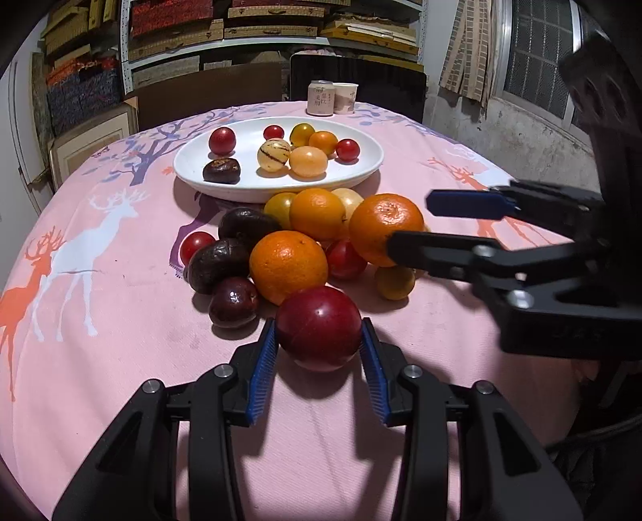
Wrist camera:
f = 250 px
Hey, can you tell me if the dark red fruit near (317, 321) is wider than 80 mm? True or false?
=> false
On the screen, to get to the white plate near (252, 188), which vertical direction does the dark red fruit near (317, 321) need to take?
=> up
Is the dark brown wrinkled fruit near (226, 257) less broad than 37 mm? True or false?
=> true
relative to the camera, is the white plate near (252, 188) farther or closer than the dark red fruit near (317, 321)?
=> farther
